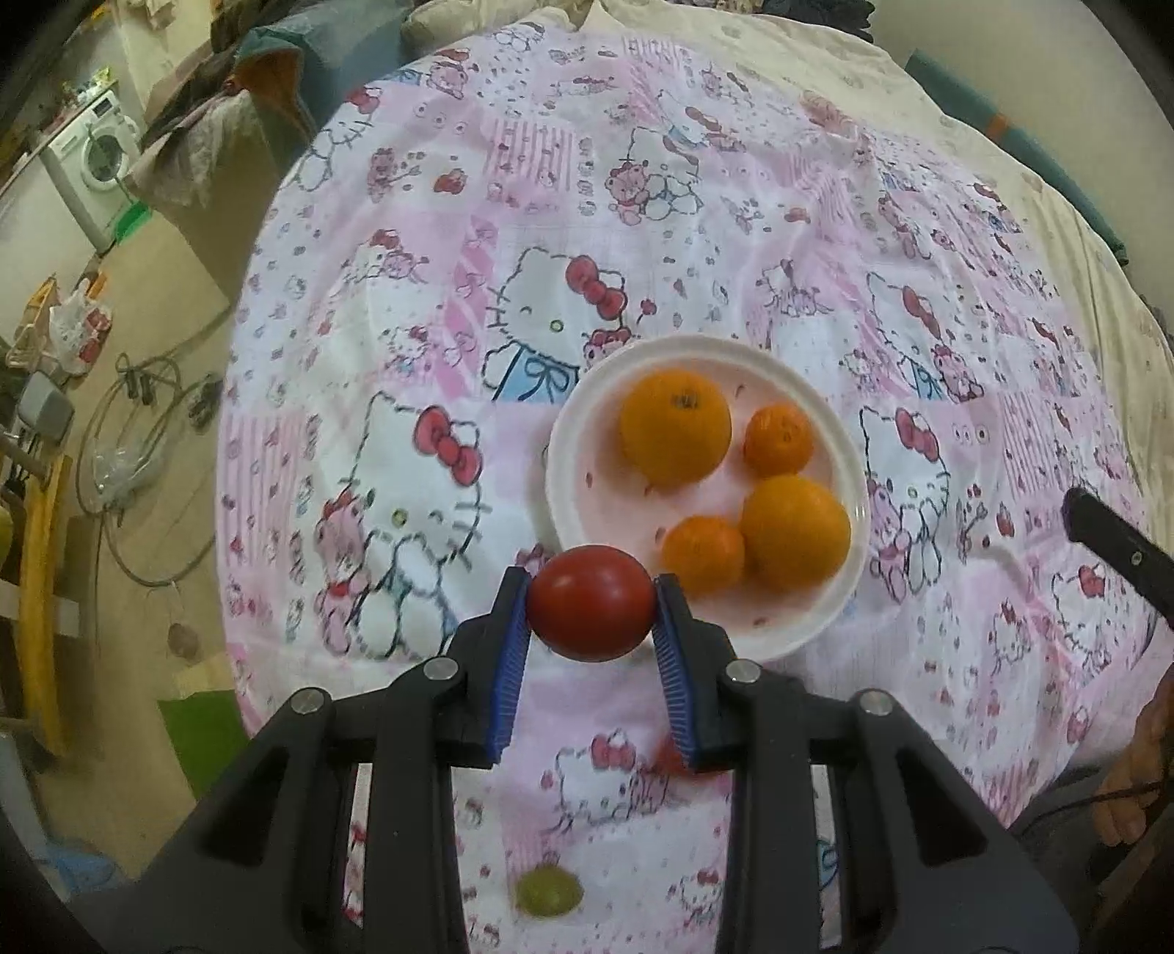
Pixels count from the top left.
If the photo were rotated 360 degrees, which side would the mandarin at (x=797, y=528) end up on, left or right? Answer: right
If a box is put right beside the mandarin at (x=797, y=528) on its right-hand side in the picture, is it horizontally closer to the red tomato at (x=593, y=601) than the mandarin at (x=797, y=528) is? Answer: no
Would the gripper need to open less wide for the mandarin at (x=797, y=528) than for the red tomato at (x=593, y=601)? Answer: no
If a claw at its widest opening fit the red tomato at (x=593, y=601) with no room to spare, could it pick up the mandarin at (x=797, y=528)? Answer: no
